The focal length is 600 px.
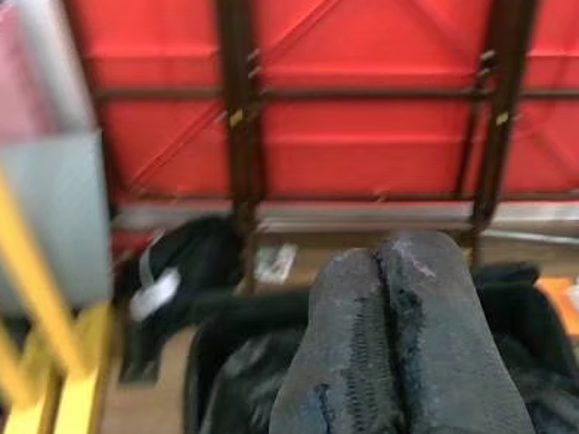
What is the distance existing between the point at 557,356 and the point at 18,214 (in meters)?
0.706

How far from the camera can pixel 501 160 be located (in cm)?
88.3

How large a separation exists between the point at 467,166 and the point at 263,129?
34.0 centimetres

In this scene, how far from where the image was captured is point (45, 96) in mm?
987

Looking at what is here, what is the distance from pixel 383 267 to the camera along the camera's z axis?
0.285 feet

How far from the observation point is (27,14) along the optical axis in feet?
2.939

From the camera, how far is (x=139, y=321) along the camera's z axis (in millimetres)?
1077

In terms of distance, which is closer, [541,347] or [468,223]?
[541,347]

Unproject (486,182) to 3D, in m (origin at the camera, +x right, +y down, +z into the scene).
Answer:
(0.312, -0.054, 0.912)

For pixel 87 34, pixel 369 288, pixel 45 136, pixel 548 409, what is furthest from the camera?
pixel 45 136

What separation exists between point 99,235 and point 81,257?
0.134 ft

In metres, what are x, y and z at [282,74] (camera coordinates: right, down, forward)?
(-0.008, -0.212, 0.877)

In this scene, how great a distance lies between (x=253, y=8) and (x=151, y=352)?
0.609 m

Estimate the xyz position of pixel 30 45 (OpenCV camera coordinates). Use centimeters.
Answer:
(-39.2, -26.3, 93.0)

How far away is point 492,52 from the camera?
0.812 metres

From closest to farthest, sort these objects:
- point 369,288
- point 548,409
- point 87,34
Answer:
point 369,288 → point 548,409 → point 87,34

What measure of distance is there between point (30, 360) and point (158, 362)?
0.199 meters

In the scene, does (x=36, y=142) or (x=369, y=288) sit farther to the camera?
(x=36, y=142)

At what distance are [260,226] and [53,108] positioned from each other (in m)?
0.393

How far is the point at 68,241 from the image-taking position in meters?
0.873

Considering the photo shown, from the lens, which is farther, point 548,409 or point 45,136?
point 45,136

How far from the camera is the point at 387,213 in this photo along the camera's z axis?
41.47 inches

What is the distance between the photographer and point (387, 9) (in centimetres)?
79.7
